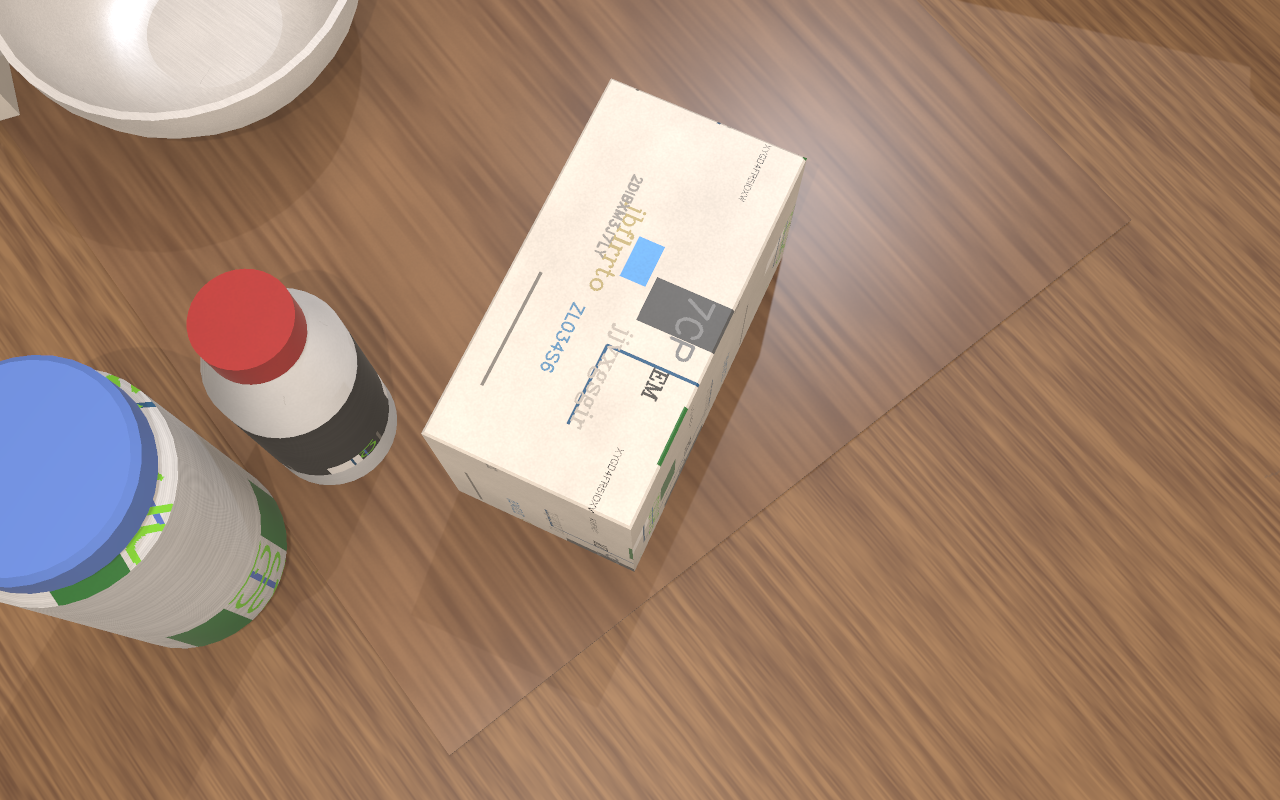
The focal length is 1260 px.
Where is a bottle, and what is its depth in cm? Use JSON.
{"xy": [291, 376], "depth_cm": 36.0}
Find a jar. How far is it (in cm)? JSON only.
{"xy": [126, 512], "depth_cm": 31.1}
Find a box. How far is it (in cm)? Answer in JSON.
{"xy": [617, 323], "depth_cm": 37.8}
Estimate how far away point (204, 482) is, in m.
0.35
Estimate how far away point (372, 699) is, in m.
0.42
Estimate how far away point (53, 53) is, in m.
0.47
